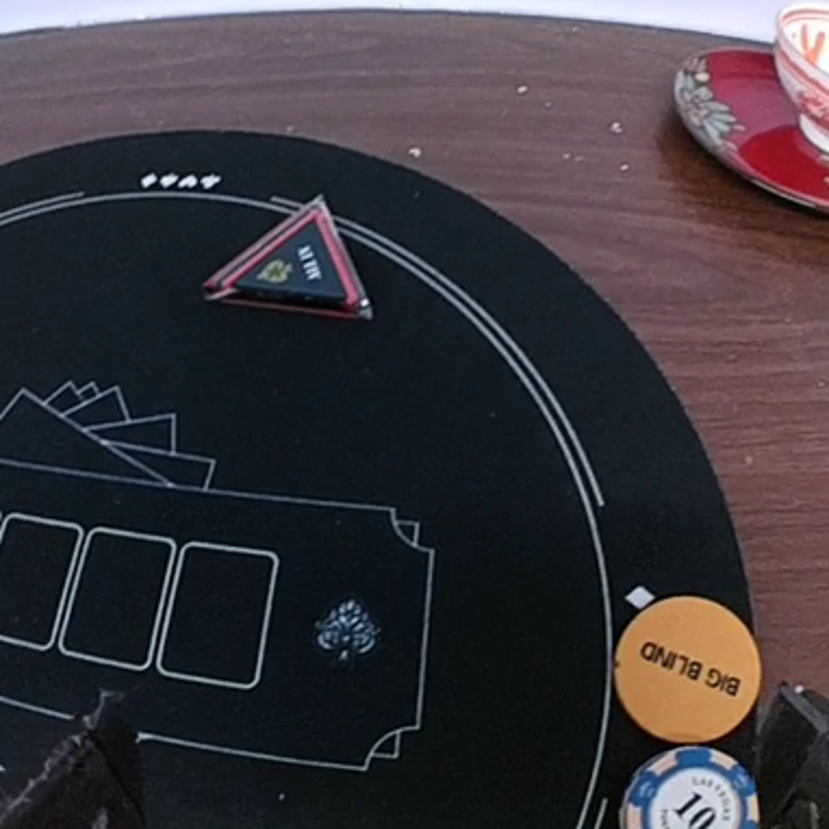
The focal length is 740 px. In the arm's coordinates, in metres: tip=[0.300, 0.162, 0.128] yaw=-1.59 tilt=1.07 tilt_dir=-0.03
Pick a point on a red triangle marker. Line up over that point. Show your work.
Red triangle marker: at (296, 270)
Going straight down, the gripper lands at: (448, 800)
Error right in the image: about -0.061 m
Error up in the image: about 0.197 m
Image right, in the arm's axes = (cos(yaw), sin(yaw)) = (cos(-1.59), sin(-1.59)) = (-0.019, -1.000)
Image up, in the arm's axes = (-sin(yaw), cos(yaw)) = (1.000, -0.019)
Move = error right * image right + error up * image up = -0.061 * (-0.019, -1.000) + 0.197 * (1.000, -0.019) = (0.198, 0.057) m
Goal = tip + move = (0.300, 0.162) + (0.198, 0.057) = (0.498, 0.219) m
Length of the move = sqrt(0.198^2 + 0.057^2) = 0.206 m
Lined up already (within 0.02 m)? 0.206 >= 0.02, so no
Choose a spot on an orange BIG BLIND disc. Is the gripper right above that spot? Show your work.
Orange BIG BLIND disc: at (686, 671)
Going straight down, the gripper lands at: (448, 800)
Error right in the image: about 0.074 m
Error up in the image: about 0.036 m
Image right, in the arm's axes = (cos(yaw), sin(yaw)) = (cos(-1.59), sin(-1.59)) = (-0.019, -1.000)
Image up, in the arm's axes = (-sin(yaw), cos(yaw)) = (1.000, -0.019)
Move = error right * image right + error up * image up = 0.074 * (-0.019, -1.000) + 0.036 * (1.000, -0.019) = (0.035, -0.075) m
Goal = tip + move = (0.300, 0.162) + (0.035, -0.075) = (0.335, 0.087) m
Length of the move = sqrt(0.035^2 + (-0.075)^2) = 0.083 m
Lined up (within 0.02 m)? 0.083 >= 0.02, so no
